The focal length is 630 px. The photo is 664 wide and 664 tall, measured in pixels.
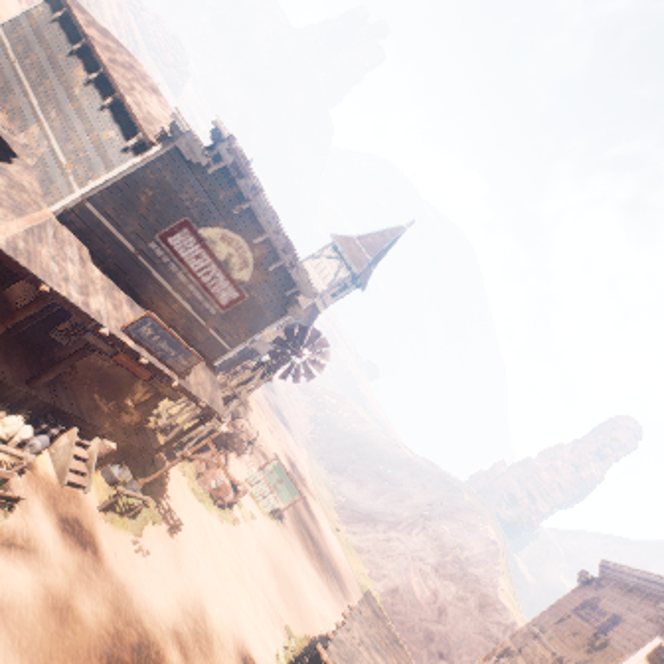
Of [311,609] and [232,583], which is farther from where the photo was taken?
[311,609]

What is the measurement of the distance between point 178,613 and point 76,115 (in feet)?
48.4

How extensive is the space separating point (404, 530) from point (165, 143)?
5914 cm

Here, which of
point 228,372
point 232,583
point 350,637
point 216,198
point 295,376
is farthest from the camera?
point 228,372

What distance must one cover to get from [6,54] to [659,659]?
2428 cm

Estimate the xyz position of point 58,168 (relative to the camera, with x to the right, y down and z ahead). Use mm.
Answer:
(-6775, -4117, 15986)

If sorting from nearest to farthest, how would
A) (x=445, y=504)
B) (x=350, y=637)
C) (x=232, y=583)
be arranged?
(x=350, y=637)
(x=232, y=583)
(x=445, y=504)

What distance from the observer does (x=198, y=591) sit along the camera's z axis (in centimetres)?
2249

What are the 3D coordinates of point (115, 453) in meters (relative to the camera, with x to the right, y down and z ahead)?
(-7.14, 3.96, 21.89)

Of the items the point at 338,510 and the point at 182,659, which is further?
the point at 338,510

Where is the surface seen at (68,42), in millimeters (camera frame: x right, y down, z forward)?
(-7463, -8290, 18000)

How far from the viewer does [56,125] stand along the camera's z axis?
1664 centimetres

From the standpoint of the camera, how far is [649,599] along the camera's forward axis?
19329 millimetres

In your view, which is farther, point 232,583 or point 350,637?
point 232,583

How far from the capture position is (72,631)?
48.5ft

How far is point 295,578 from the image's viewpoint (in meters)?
36.0

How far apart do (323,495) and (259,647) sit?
43.9 m

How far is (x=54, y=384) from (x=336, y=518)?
5031 cm

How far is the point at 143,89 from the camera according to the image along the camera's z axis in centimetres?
1797

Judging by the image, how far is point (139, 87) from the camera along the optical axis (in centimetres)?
1780

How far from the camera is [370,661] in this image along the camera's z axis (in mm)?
20987

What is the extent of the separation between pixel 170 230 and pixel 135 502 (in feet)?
31.4

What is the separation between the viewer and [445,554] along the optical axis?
6638cm
